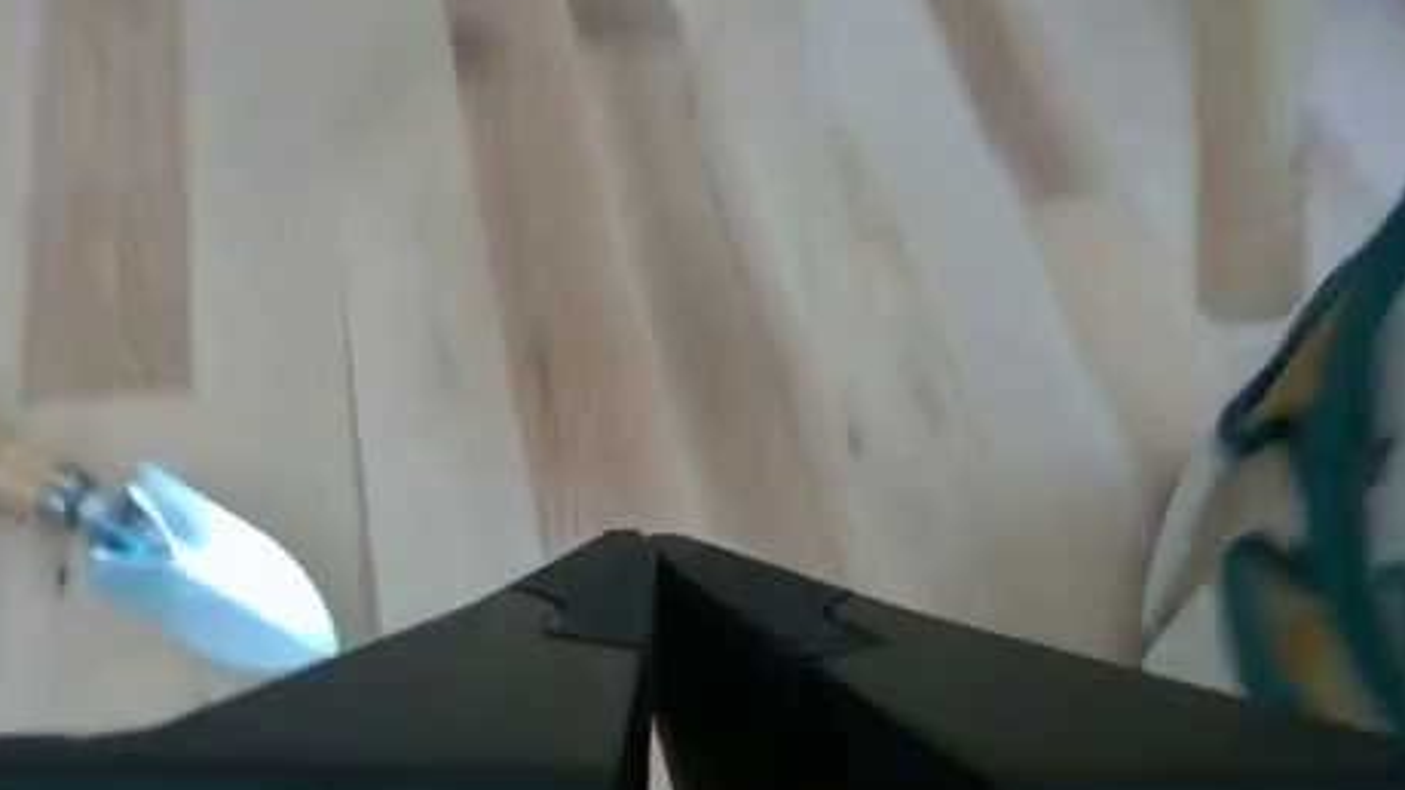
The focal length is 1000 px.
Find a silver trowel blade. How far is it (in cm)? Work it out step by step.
Position in the image: (191, 568)
Opposite edges: (179, 642), (251, 528)
Size in the image = √((251 - 179)² + (642 - 528)²) = 135 px
Real size ≈ 3.2 cm
Depth = focal length · real size / size in the image = 1000 · 3.2 / 135 = 23.7 cm
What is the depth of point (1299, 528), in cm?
17.2
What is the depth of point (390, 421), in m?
0.273
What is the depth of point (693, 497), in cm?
27.2
